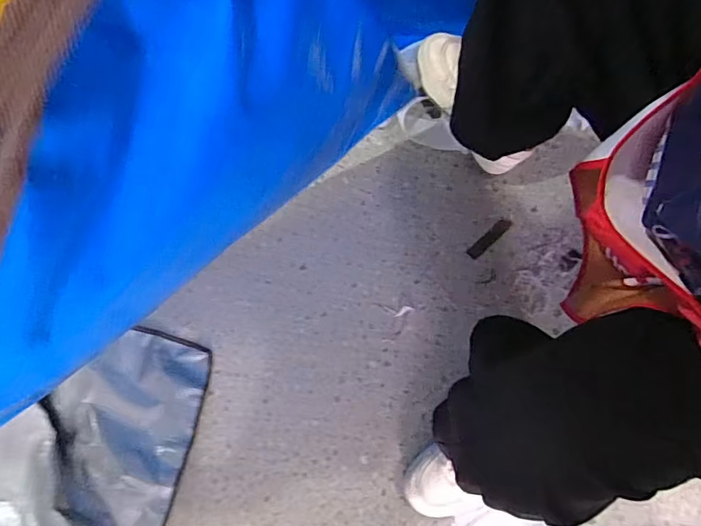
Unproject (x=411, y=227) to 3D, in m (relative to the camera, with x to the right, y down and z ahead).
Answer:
(0.108, -0.063, 0.873)

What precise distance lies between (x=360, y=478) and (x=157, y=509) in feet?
1.090

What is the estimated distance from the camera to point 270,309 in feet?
2.860

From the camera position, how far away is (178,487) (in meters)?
0.800

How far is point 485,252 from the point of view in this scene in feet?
2.762

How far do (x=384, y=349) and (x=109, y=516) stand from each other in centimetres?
52.1

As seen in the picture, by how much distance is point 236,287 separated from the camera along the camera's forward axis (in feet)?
2.931

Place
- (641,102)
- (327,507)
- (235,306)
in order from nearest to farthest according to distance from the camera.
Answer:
(641,102), (327,507), (235,306)

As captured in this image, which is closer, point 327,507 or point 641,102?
point 641,102

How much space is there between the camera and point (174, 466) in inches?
31.70

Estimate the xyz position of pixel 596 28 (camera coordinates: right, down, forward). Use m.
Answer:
(0.247, -0.234, 0.489)

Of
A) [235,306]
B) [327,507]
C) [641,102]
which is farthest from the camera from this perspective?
[235,306]

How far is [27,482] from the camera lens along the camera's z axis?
31.80 inches

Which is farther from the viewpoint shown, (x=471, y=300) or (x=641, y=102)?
(x=471, y=300)

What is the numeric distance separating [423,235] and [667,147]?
21.59 inches

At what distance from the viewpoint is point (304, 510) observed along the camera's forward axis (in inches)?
30.66

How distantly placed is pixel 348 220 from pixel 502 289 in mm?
295

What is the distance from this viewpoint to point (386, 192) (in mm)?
896

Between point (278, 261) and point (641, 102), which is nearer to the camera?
point (641, 102)

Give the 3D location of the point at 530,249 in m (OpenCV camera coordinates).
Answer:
(0.306, -0.022, 0.831)

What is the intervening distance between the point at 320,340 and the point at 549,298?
38.8 cm

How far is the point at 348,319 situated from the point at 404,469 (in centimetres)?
25.4

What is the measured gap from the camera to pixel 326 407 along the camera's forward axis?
0.812 meters
